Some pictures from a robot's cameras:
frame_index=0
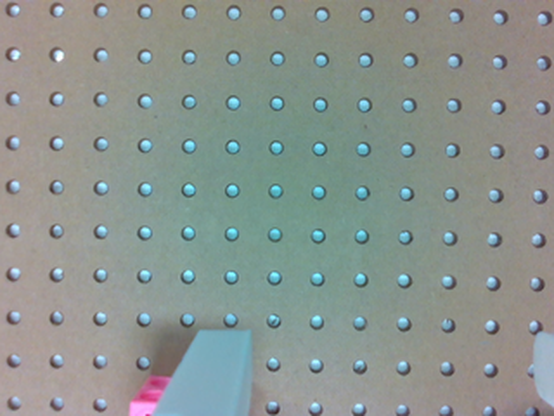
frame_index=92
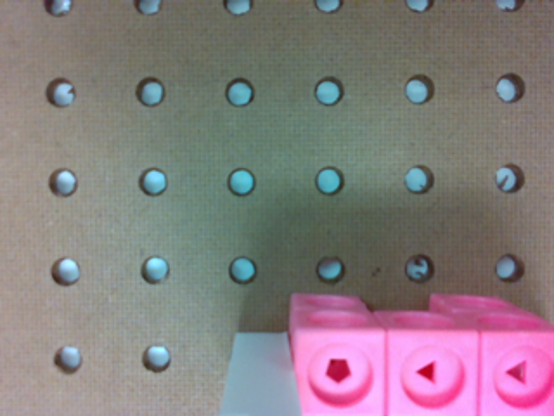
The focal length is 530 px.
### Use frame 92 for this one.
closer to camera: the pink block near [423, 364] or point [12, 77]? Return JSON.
{"estimate": "pink block near [423, 364]"}

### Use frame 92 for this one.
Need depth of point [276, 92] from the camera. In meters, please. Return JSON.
{"estimate_m": 0.147}

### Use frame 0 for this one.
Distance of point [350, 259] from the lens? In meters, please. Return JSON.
{"estimate_m": 0.303}

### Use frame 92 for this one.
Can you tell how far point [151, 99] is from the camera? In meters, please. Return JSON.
{"estimate_m": 0.149}

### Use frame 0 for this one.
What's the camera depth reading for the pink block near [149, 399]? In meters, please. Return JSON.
{"estimate_m": 0.272}

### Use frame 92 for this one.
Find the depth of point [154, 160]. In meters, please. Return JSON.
{"estimate_m": 0.147}

